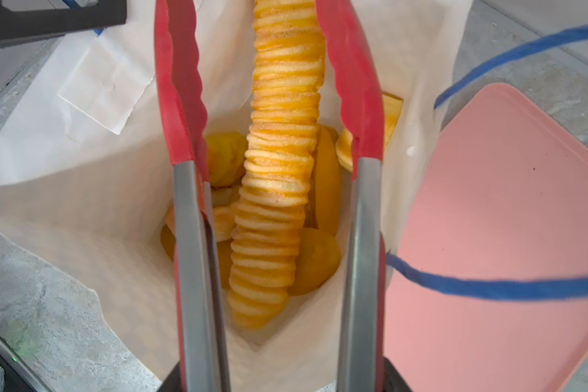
Q1. Work out how far left or right the flat pink tray at [519, 250] is from the claw. (in inches)
A1. Centering the tool tip on the flat pink tray at [519, 250] calls for a sideways translation of 11.0 inches to the right.

Q2. What forward advance puts the fingertips level with the long ridged baguette at [282, 123], in inches?
A2. In the gripper's forward direction, the gap from the tips to the long ridged baguette at [282, 123] measures 7.3 inches.

Q3. Along the gripper's pointing direction, how far is the fingertip plane from the flat pink tray at [519, 250], in inches?
A3. Looking down the gripper's axis, the fingertips are behind the flat pink tray at [519, 250] by 10.4 inches.

Q4. My hand camera: how far up or down to the long ridged baguette at [282, 123] from my aim, in inches?
A4. Aligning the fingers with the long ridged baguette at [282, 123], as seen in the wrist camera, takes a vertical move of 0.4 inches up.

